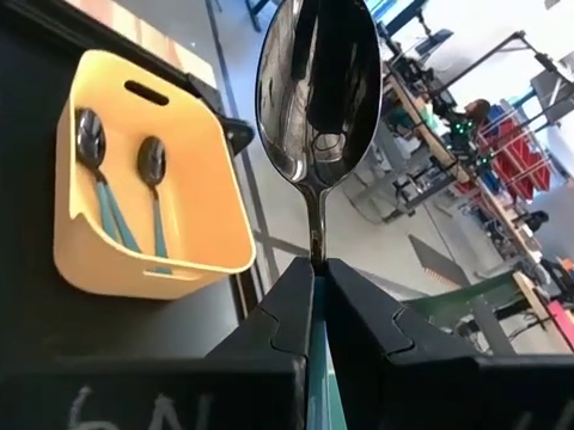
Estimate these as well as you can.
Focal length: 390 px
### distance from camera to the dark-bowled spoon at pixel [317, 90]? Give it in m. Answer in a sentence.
The dark-bowled spoon at pixel [317, 90] is at a depth of 0.12 m.

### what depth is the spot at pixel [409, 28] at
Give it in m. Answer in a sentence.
The range from the camera to the spot at pixel [409, 28] is 4.27 m.

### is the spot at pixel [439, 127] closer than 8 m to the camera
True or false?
true

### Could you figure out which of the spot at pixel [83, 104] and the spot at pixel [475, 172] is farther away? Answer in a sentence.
Checking the spot at pixel [83, 104] against the spot at pixel [475, 172], the farther from the camera turns out to be the spot at pixel [475, 172].

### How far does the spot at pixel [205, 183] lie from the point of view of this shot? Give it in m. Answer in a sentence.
The photo places the spot at pixel [205, 183] at a depth of 0.39 m.

